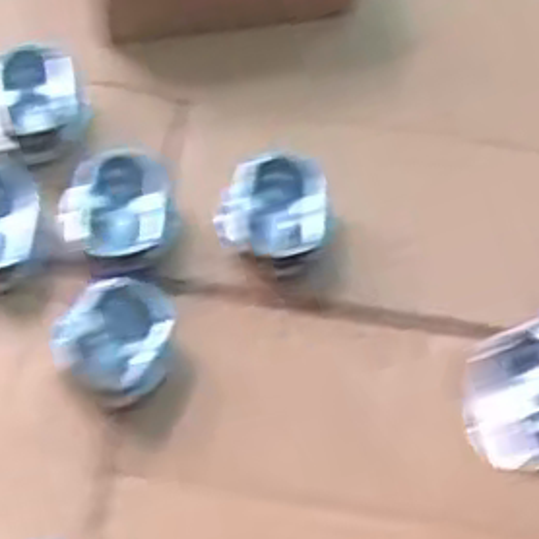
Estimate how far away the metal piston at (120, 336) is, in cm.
80.5
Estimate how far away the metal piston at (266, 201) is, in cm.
82.7
